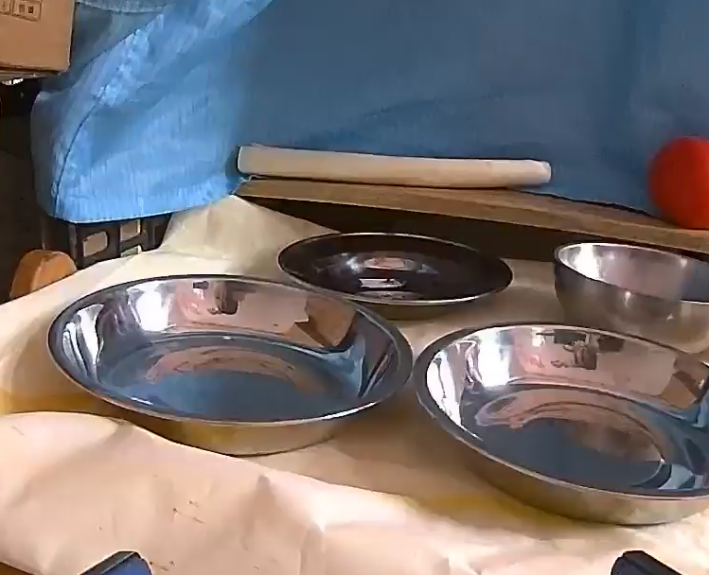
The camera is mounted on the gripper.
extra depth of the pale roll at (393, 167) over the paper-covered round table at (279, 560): 13.1 inches
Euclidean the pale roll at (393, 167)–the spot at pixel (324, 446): 11.6 inches
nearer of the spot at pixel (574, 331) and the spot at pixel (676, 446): The spot at pixel (676, 446)
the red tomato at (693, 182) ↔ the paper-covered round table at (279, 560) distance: 16.3 inches
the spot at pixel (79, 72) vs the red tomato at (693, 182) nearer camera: The spot at pixel (79, 72)
